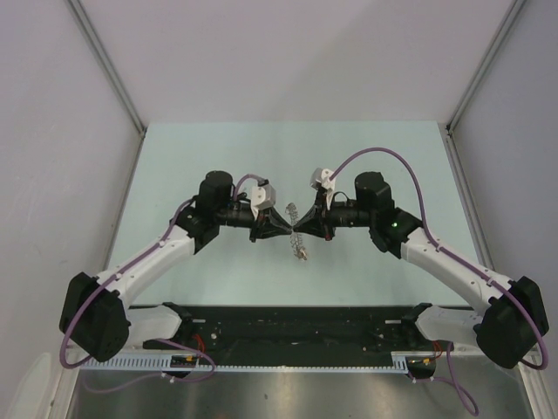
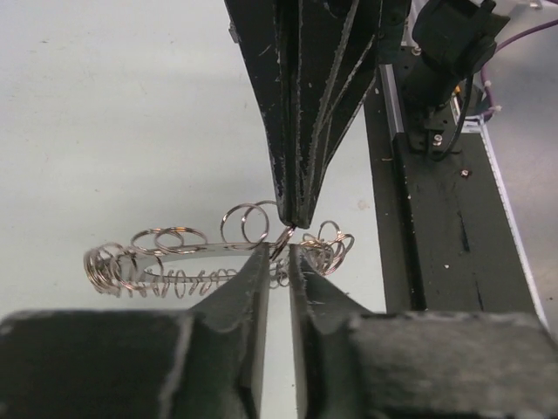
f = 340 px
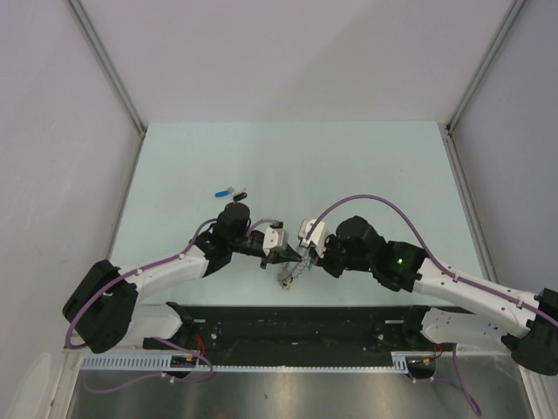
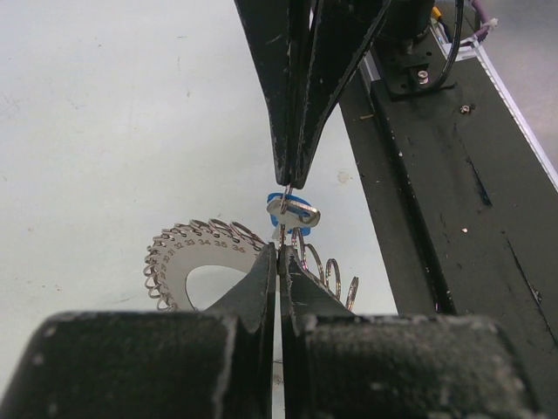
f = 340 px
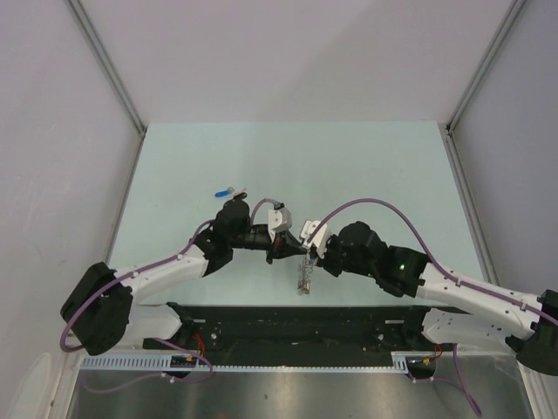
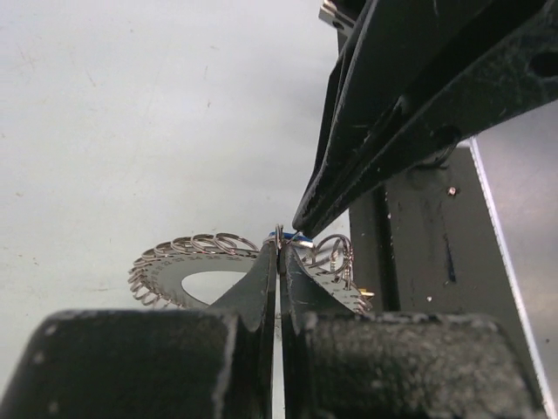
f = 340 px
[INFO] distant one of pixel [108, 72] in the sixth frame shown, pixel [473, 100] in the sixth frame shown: pixel [108, 72] in the sixth frame shown
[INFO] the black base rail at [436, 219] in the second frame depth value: 0.399 meters
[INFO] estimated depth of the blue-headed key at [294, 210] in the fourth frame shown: 0.159 meters
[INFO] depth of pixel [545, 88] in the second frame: 0.517 meters
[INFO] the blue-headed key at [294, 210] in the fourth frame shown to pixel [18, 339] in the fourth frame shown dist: 0.281 meters
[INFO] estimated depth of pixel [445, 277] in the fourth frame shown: 0.272 meters
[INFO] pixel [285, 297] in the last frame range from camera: 0.092 meters
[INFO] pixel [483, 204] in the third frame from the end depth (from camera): 0.295 meters
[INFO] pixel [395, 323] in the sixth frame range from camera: 0.034 meters
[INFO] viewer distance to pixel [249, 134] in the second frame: 0.437 meters
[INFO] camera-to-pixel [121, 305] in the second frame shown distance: 0.333 meters
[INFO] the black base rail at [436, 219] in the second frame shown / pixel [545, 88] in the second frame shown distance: 0.320 meters
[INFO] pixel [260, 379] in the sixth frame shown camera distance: 0.059 meters
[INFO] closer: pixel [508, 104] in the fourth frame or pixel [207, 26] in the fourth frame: pixel [508, 104] in the fourth frame
